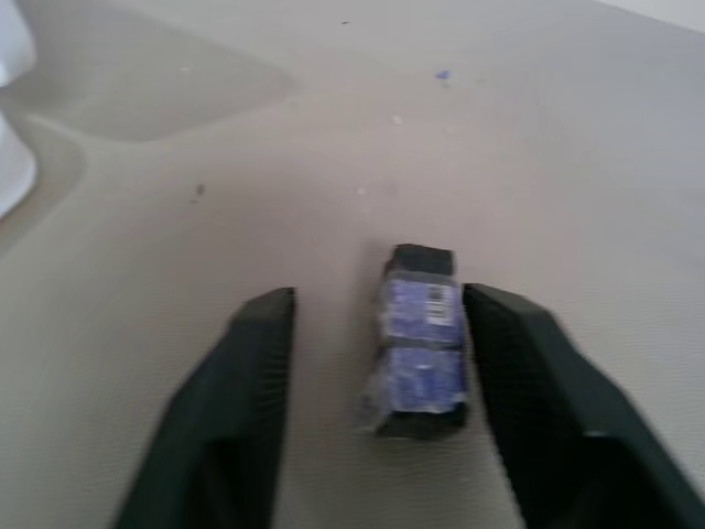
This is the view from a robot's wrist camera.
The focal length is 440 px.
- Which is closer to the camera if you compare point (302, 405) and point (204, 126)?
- point (302, 405)
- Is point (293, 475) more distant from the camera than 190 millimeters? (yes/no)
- no
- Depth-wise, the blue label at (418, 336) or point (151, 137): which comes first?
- the blue label at (418, 336)
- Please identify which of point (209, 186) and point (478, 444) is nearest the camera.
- point (478, 444)
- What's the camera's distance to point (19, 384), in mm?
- 86 millimeters
